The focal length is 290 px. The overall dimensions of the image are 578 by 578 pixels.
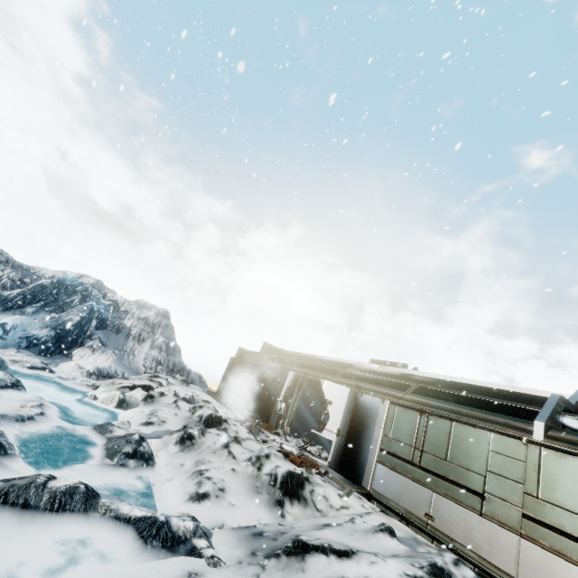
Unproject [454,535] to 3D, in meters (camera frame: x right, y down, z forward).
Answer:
(3.74, 5.55, 6.52)

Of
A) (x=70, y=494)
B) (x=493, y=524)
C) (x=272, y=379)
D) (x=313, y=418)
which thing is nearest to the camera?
(x=70, y=494)

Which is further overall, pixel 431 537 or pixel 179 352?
pixel 179 352

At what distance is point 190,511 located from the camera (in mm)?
5895

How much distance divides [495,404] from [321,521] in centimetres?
612

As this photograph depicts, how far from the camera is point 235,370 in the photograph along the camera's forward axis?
19.7 meters

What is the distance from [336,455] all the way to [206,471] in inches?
188

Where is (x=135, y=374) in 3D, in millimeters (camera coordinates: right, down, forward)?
(-9940, 5509, 18656)

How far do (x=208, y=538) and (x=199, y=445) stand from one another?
383cm

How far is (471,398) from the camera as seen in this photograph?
9.20 metres

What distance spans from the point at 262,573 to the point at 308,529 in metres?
1.99

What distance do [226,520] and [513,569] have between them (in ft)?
18.6

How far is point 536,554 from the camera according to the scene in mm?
5438

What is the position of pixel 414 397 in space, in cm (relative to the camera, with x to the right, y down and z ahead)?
(406, 353, 938)

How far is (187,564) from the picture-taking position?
4.48 metres

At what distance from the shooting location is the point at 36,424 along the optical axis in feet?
24.7

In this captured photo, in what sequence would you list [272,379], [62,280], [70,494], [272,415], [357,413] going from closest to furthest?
[70,494] < [357,413] < [272,415] < [272,379] < [62,280]

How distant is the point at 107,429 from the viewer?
855 cm

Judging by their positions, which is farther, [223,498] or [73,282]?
[73,282]

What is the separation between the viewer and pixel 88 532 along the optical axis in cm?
463

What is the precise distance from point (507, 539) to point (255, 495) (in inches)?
209

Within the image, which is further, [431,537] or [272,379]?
[272,379]

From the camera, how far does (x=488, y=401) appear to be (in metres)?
8.72
